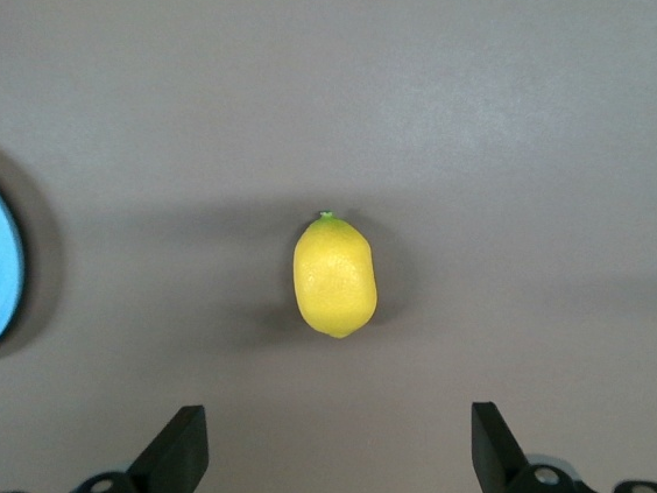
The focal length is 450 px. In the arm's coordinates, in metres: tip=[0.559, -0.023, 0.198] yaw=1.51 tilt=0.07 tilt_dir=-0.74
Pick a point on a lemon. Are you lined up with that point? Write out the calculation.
Lemon: at (334, 275)
Where the gripper would land: (361, 294)
Offset right in the image ≈ -0.018 m
Offset up in the image ≈ 0.015 m
Image right, in the arm's axes = (cos(yaw), sin(yaw)) = (cos(1.51), sin(1.51)) = (0.061, 0.998)
Image up, in the arm's axes = (-sin(yaw), cos(yaw)) = (-0.998, 0.061)
Move = offset right × image right + offset up × image up = -0.018 × (0.061, 0.998) + 0.015 × (-0.998, 0.061) = (-0.016, -0.017) m
New position = tip + move = (0.559, -0.023) + (-0.016, -0.017) = (0.543, -0.040) m
Length of the move = √((-0.016)² + (-0.017)²) = 0.023 m
Lined up (within 0.02 m)? 0.023 ≥ 0.02, so no
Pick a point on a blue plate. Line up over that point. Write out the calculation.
Blue plate: at (8, 244)
Where the gripper would land: (361, 294)
Offset right in the image ≈ -0.278 m
Offset up in the image ≈ 0.032 m
Image right, in the arm's axes = (cos(yaw), sin(yaw)) = (cos(1.51), sin(1.51)) = (0.061, 0.998)
Image up, in the arm's axes = (-sin(yaw), cos(yaw)) = (-0.998, 0.061)
Move = offset right × image right + offset up × image up = -0.278 × (0.061, 0.998) + 0.032 × (-0.998, 0.061) = (-0.049, -0.275) m
New position = tip + move = (0.559, -0.023) + (-0.049, -0.275) = (0.510, -0.298) m
Length of the move = √((-0.049)² + (-0.275)²) = 0.279 m
Already lined up (within 0.02 m)? 0.279 ≥ 0.02, so no
